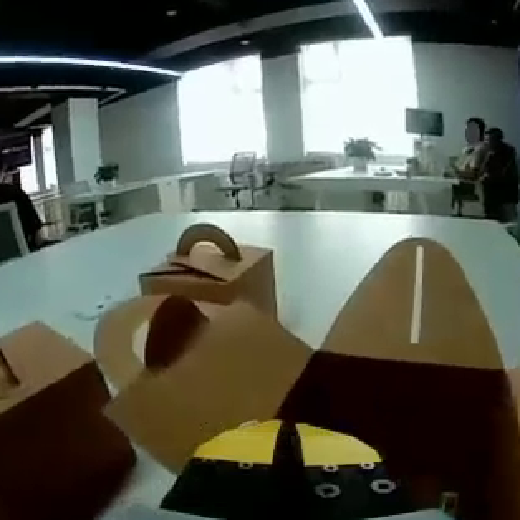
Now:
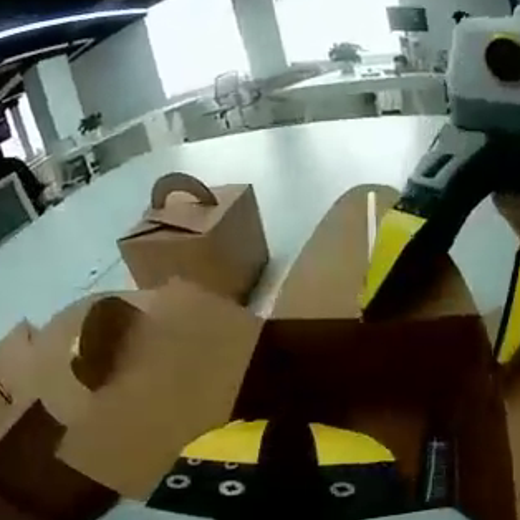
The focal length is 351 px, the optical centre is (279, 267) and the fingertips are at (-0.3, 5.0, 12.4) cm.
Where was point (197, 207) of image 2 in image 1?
[221, 260]
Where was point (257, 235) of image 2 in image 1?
[270, 297]
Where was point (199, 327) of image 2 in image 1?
[255, 342]
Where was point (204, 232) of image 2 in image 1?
[228, 281]
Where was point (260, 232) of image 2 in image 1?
[273, 295]
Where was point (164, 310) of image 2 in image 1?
[225, 322]
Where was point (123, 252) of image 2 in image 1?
[144, 287]
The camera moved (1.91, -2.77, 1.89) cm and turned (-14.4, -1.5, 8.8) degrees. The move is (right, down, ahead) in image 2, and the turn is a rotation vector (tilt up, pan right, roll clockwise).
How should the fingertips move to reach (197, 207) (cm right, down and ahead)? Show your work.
Same point in image 1: (221, 260)
Lens distortion: small
Corrected for the turn = (221, 260) rotated by (14.4, 1.5, -8.8) degrees = (221, 179)
Parallax in y = 179 - 207 = -28 px
Pixels from centre = 179 - 267 = -88 px
Depth = (focal length × move down - pixels from centre × move ahead) / parallax = (351 × (-2.77) - (-88) × 1.89) / (-28) = (-972.27 - (-166.32)) / (-28) = -805.95 / (-28) = 28.8 cm
Right of the camera ≈ -6.9 cm
Down from the camera ≈ -5.0 cm
From the fingertips = (right, down, depth) - fingertips = (-6.9, -5.0, 28.8) - (-0.3, 5.0, 12.4) = (-6.6, -10.0, 16.4) cm
Is that point where the fingertips would close? no
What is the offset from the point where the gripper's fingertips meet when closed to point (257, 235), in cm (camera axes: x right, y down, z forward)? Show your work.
Same point in image 1: (270, 297)
Lens distortion: small
Corrected for the turn = (270, 297) rotated by (14.4, 1.5, -8.8) degrees = (277, 209)
Parallax in y = 209 - 235 = -26 px
Pixels from centre = 209 - 267 = -58 px
Depth = (focal length × move down - pixels from centre × move ahead) / parallax = (351 × (-2.77) - (-58) × 1.89) / (-26) = (-972.27 - (-109.62)) / (-26) = -862.65 / (-26) = 33.2 cm
Right of the camera = (x - centre x) × depth / focal length = (257 - 279) × 33.2 / 351 = -2.1 cm
Down from the camera = (y - centre y) × depth / focal length = (235 - 267) × 33.2 / 351 = -3.0 cm
From the fingertips = (right, down, depth) - fingertips = (-2.1, -3.0, 33.2) - (-0.3, 5.0, 12.4) = (-1.8, -8.0, 20.8) cm
Is that point where the fingertips would close? no
